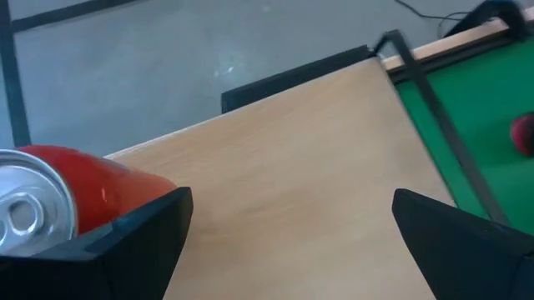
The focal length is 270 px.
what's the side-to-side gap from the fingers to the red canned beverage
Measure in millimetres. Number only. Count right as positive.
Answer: -79
